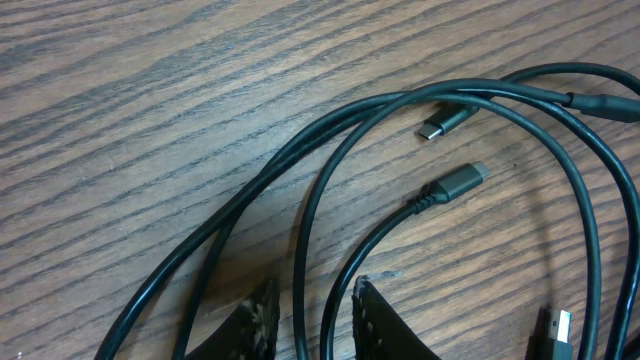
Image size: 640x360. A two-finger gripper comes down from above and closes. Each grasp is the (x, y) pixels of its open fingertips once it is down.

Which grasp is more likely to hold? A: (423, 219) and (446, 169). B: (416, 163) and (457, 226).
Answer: B

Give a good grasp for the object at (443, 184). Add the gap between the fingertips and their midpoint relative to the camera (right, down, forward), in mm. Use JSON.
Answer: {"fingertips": [[421, 168], [448, 220]], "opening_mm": 25, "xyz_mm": [50, 6, 142]}

